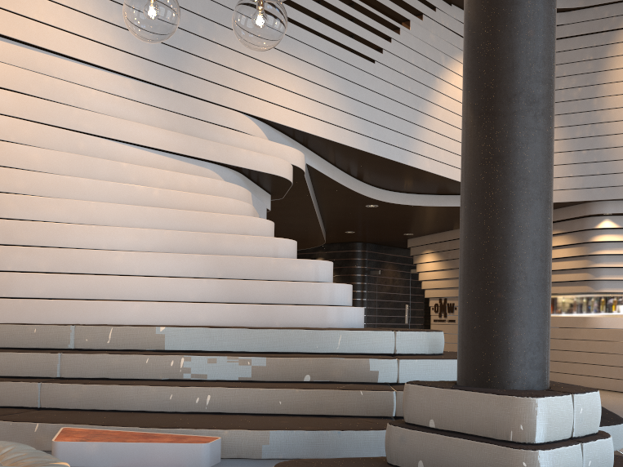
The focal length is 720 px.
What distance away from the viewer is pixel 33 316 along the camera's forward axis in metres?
4.77

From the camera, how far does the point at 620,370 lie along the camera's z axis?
10.5m

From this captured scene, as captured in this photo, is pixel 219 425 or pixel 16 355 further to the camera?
pixel 16 355

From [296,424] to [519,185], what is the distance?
1904 mm

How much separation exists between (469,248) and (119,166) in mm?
3335

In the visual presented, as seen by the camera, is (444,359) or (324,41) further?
(324,41)

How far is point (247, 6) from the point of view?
2186 mm

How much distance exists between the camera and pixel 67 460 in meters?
3.29

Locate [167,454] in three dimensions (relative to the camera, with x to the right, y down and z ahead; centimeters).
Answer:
(-69, 106, 333)

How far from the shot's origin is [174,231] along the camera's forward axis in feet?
17.5

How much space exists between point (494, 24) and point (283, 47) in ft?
14.7

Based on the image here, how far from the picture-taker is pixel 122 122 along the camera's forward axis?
18.7ft

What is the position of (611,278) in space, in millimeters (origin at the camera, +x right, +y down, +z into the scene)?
(4383, 681, 10814)

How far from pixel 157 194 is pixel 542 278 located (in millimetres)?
3449

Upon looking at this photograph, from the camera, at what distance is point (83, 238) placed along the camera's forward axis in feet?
16.6

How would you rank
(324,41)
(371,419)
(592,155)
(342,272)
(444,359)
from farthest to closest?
(342,272) > (592,155) > (324,41) > (444,359) > (371,419)

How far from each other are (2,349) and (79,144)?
1632 millimetres

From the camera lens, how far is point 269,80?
7152mm

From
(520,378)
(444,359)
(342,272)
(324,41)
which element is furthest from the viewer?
(342,272)

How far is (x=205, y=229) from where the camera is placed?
5630mm

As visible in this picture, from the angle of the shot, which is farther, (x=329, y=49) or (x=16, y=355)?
(x=329, y=49)

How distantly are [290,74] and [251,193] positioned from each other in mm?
1367

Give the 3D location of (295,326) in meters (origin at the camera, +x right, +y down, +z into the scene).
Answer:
(-0.11, 0.68, 5.23)
